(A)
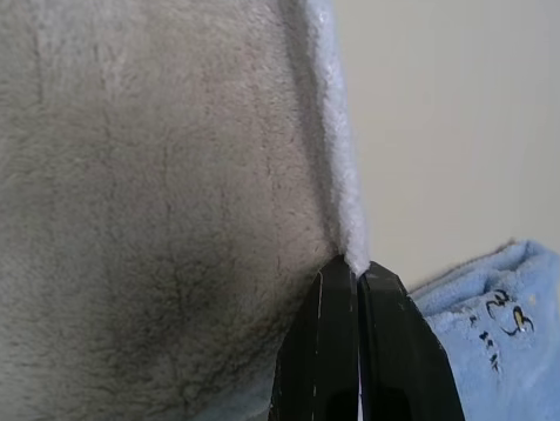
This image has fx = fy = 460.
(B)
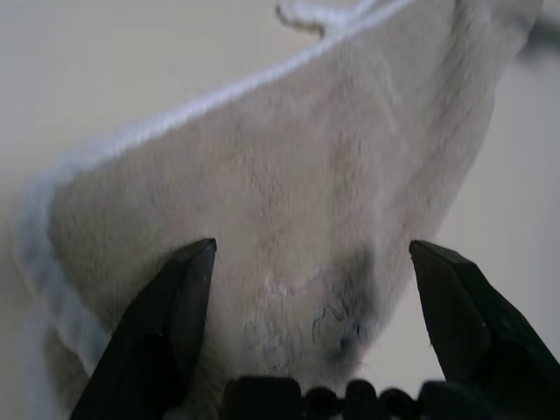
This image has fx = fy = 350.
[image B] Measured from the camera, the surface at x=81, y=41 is 149 mm away.
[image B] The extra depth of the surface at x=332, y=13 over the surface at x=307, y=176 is 59 mm.
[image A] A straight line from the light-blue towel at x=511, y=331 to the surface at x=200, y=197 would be 137 mm long.
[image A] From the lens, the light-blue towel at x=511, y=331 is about 181 mm away.
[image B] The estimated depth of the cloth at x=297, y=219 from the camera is 156 mm.
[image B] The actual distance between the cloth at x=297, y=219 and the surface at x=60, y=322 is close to 97 mm.
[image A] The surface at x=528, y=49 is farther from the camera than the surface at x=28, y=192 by 146 mm.
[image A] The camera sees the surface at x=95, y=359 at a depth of 121 mm.
